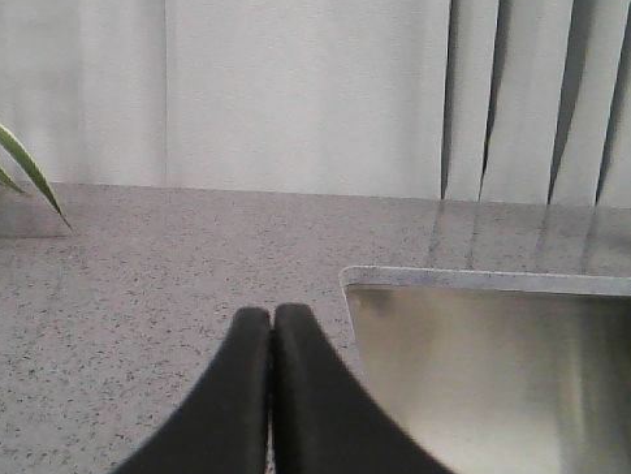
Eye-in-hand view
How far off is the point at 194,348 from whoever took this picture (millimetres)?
363 millimetres
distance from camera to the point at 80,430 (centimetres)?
29.5 centimetres
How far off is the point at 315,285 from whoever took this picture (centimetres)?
45.2 centimetres
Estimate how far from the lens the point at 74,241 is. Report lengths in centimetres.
49.2 centimetres
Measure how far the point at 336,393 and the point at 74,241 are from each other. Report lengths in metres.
0.448 metres
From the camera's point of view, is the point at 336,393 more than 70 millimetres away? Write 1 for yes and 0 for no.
1
